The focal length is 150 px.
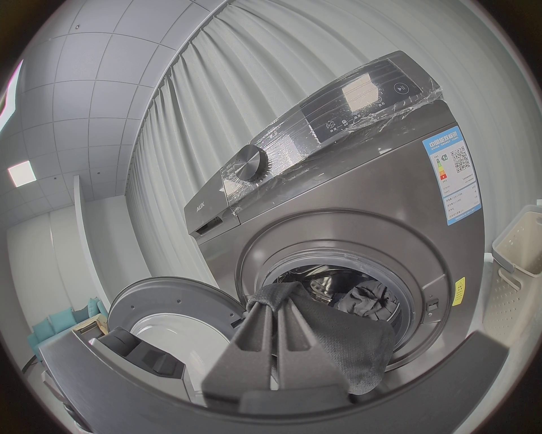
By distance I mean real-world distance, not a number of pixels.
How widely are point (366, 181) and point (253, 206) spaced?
0.590ft

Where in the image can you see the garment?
[350,344]

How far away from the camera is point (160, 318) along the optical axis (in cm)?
25.2

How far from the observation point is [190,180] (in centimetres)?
110.8

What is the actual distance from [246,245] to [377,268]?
9.35 inches

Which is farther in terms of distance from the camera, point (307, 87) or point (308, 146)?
point (307, 87)

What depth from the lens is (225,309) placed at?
12.11 inches

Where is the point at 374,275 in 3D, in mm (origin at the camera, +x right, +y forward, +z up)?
(153, 184, -87)

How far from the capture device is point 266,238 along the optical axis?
27.4 centimetres

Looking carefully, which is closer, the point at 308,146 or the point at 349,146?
the point at 349,146

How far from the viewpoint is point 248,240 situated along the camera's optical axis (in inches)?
11.33

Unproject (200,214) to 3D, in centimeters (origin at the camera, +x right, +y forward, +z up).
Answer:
(-17.5, 34.1, 0.7)

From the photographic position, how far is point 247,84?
757 mm

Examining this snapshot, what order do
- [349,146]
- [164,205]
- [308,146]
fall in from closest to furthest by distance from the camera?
1. [349,146]
2. [308,146]
3. [164,205]

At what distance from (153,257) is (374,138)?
338.4 centimetres

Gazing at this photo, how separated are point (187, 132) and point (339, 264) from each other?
4.755 ft

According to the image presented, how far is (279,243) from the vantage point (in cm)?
26.5

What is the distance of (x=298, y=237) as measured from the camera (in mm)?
242
